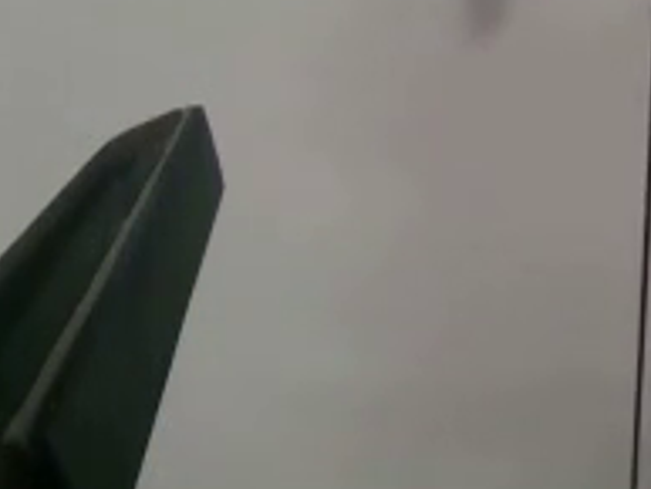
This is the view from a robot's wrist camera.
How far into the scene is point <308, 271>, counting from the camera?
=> 0.466 metres
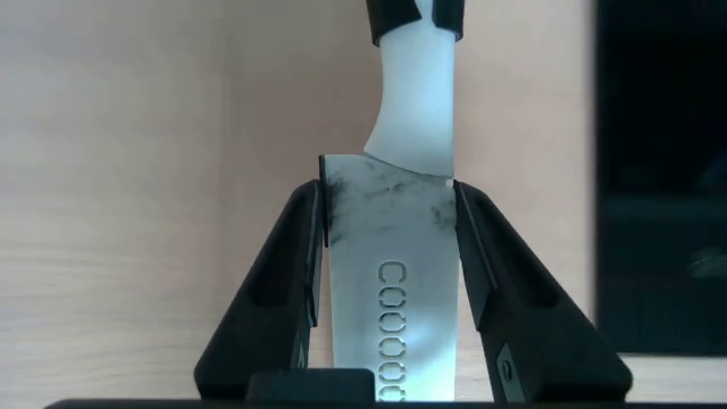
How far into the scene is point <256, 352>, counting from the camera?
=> 0.068 metres
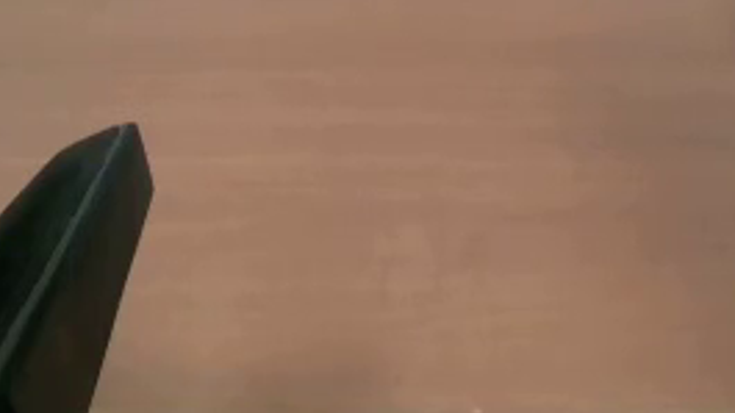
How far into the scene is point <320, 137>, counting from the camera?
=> 0.482 metres
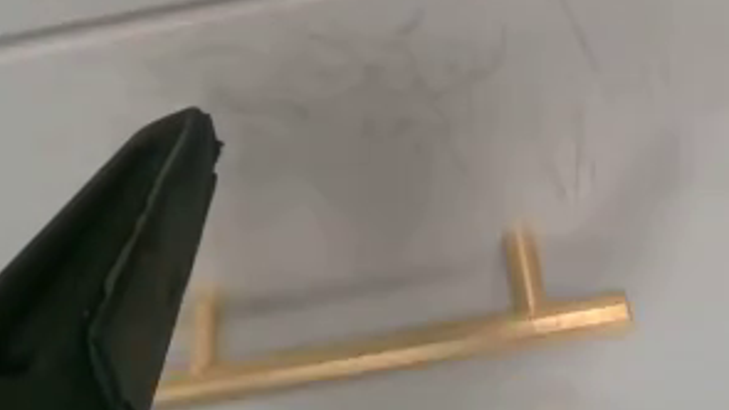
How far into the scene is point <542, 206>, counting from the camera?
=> 0.275 metres
